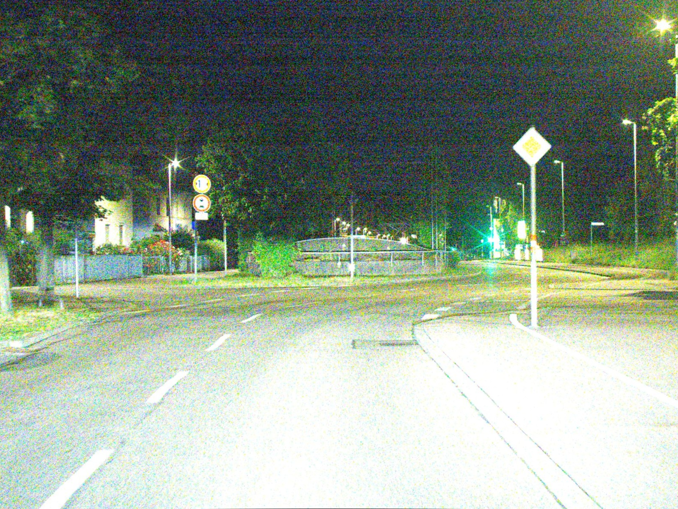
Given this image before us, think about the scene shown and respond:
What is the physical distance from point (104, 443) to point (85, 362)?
24.8 ft

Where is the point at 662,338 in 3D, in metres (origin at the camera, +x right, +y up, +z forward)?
(4.17, -1.07, 18.73)

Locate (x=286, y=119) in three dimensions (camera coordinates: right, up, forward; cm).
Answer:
(-184, 470, 5099)

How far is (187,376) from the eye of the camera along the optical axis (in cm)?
1523

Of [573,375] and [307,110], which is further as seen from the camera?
[307,110]

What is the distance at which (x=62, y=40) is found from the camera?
22.4 meters

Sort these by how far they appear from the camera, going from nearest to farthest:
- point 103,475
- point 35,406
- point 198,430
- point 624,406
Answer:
1. point 103,475
2. point 198,430
3. point 624,406
4. point 35,406

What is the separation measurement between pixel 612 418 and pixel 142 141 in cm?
2564

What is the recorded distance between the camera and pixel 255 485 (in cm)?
854

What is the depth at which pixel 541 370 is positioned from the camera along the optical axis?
1526 centimetres

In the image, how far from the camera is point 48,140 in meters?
24.0

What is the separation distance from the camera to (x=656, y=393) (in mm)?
12905

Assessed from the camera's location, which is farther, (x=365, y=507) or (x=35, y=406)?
(x=35, y=406)

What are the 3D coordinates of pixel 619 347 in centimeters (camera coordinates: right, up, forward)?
(341, -112, 1766)

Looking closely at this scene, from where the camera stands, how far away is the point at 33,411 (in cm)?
1251

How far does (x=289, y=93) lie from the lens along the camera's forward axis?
51.5 meters

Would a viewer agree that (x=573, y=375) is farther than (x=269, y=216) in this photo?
No

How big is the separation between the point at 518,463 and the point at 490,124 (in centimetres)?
1257

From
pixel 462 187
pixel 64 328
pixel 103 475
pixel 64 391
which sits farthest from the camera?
pixel 462 187

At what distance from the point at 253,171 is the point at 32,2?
27.3 metres

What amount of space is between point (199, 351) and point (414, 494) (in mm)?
10148

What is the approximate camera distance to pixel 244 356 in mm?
17506

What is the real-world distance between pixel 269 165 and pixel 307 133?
1801 millimetres
